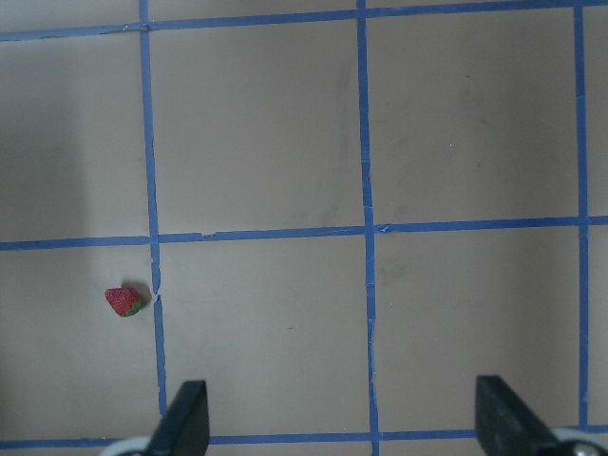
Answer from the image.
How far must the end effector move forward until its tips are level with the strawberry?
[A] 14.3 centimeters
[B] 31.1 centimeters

B

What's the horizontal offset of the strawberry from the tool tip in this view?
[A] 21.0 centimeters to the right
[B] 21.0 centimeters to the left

B

